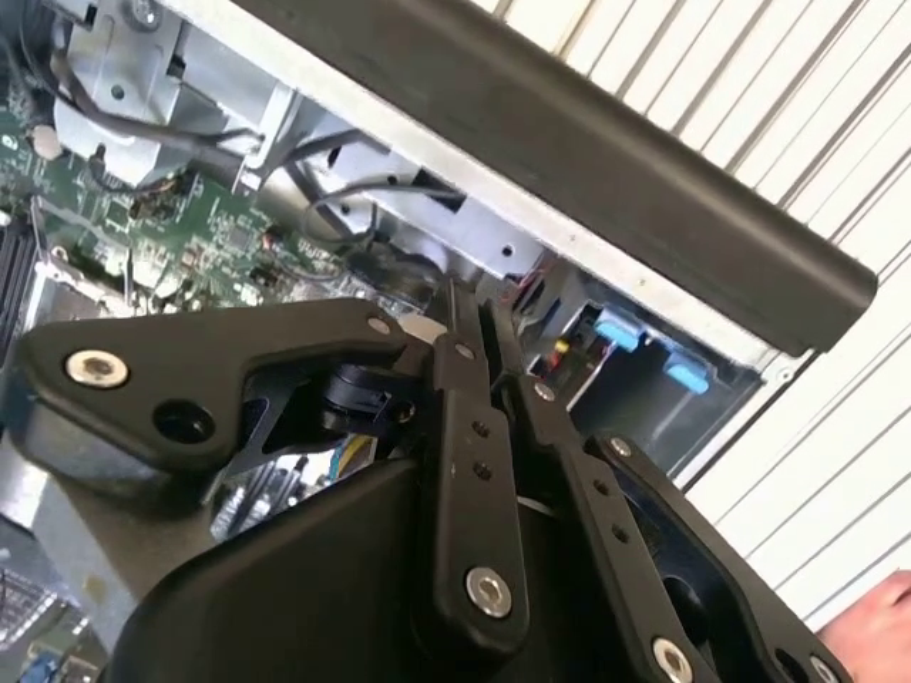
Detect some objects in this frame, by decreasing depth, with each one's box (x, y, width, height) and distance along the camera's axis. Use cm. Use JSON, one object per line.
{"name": "green circuit board", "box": [0, 110, 399, 203], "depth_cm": 35.6}
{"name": "black cable", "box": [87, 155, 88, 41], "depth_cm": 34.6}
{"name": "black cable", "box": [286, 165, 68, 74], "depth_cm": 34.2}
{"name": "black cable", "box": [391, 249, 53, 34], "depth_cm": 34.2}
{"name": "black cable", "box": [302, 181, 161, 65], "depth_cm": 25.2}
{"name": "black cable", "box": [53, 51, 188, 114], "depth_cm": 22.0}
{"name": "black cable", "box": [259, 129, 115, 50], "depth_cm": 22.0}

